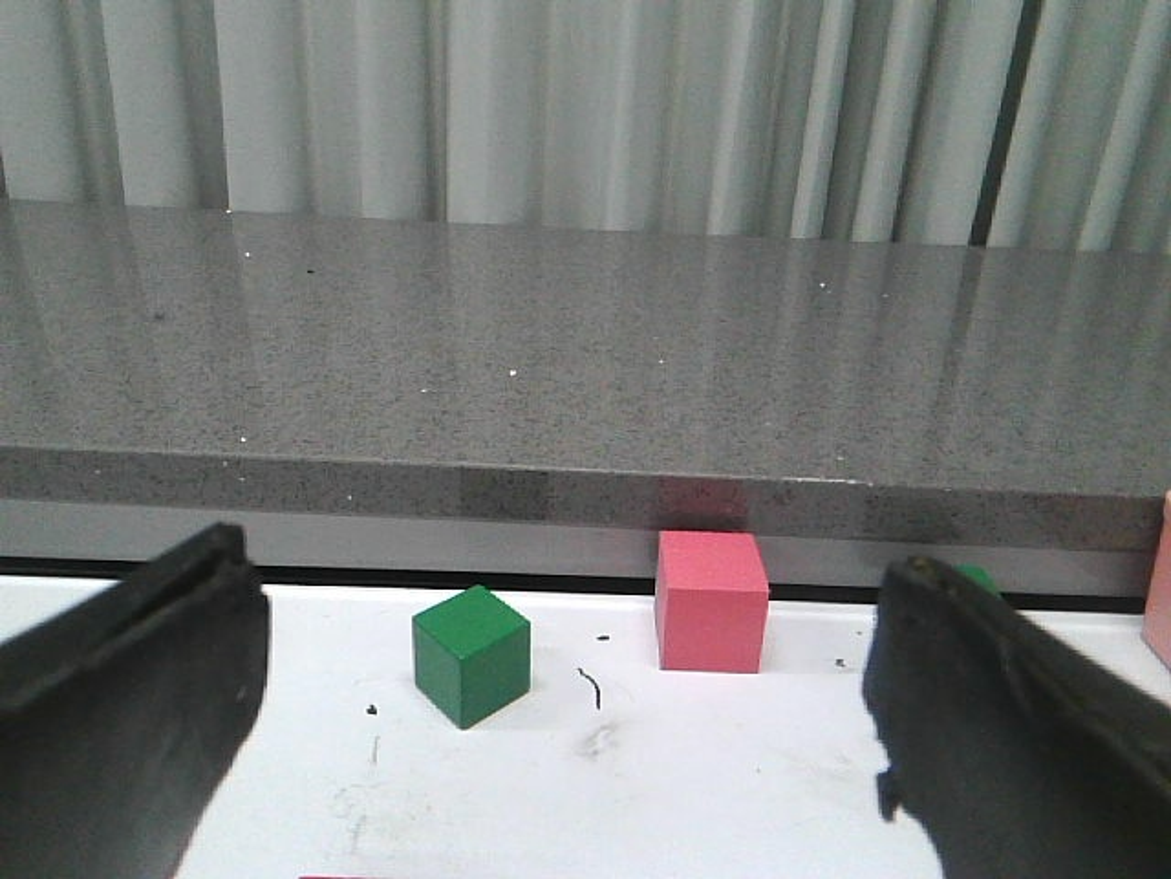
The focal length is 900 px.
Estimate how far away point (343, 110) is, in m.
1.069
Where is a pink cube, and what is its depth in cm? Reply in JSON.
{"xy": [709, 585], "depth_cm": 51.5}
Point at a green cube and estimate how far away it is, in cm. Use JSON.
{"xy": [469, 640], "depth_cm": 48.1}
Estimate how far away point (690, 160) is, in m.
1.093
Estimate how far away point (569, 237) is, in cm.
107.0
